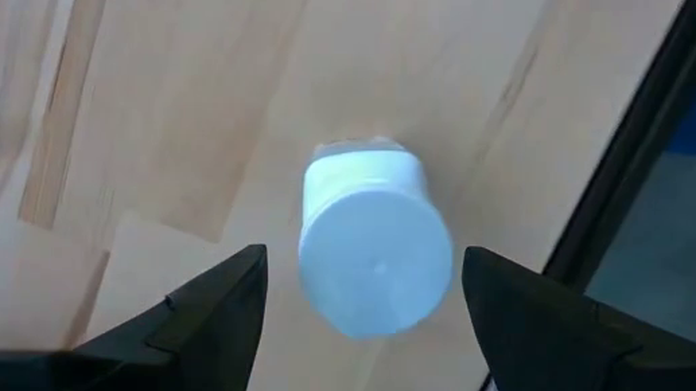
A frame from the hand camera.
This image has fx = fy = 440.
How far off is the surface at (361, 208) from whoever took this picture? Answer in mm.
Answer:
107
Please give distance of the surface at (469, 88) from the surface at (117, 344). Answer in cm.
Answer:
16.6
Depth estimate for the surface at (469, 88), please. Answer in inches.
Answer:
7.3
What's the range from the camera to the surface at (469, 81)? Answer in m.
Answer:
0.186
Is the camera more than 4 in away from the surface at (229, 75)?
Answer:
yep
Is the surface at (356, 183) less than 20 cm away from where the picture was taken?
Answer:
yep
